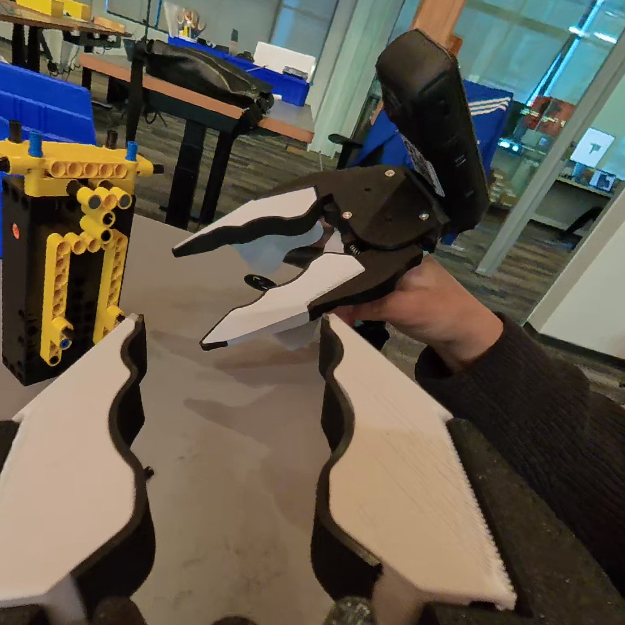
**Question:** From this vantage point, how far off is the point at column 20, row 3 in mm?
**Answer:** 3333

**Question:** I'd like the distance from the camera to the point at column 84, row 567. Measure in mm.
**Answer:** 56

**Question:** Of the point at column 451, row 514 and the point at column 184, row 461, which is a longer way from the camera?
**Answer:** point at column 184, row 461

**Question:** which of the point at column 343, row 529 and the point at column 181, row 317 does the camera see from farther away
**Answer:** point at column 181, row 317

